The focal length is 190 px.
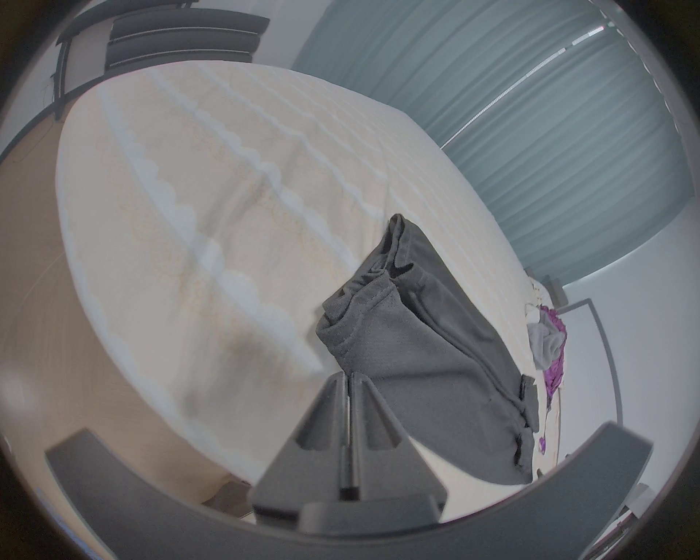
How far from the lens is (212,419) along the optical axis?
0.066 metres

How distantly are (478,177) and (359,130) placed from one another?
1427 mm

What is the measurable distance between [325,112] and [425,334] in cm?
37.1

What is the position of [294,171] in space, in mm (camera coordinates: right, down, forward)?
(-49, -99, 155)

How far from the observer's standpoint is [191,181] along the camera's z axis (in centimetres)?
9.7

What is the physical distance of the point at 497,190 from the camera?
1.164 m

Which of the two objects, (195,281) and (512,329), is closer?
(195,281)

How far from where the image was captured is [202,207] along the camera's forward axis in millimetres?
97

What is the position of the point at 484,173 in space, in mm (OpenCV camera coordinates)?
(1044, -823, 1145)

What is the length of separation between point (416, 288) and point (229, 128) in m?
0.232

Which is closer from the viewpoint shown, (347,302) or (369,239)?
(347,302)

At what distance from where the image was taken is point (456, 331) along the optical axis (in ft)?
0.604

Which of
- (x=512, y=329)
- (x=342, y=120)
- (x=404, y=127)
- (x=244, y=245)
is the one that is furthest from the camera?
(x=404, y=127)

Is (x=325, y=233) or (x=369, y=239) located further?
(x=369, y=239)

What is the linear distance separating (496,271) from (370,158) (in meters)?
0.448

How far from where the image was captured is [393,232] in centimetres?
18.4

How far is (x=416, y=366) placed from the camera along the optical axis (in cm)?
13.9

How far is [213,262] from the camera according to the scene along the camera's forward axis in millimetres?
93

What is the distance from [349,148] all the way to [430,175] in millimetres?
284

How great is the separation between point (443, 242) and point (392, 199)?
0.112 m

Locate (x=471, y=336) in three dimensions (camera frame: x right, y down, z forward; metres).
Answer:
(0.152, 0.069, 0.205)

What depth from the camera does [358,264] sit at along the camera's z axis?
0.156 metres

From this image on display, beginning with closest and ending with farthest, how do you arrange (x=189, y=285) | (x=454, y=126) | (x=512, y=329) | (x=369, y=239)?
(x=189, y=285) → (x=369, y=239) → (x=512, y=329) → (x=454, y=126)
